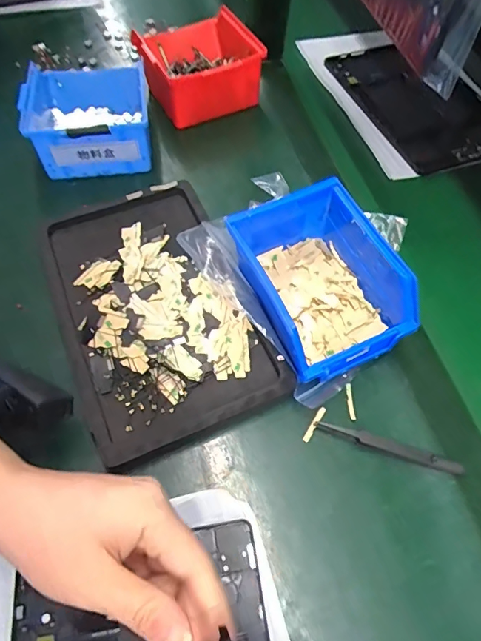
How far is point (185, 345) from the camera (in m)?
0.376
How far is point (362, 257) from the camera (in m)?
0.341
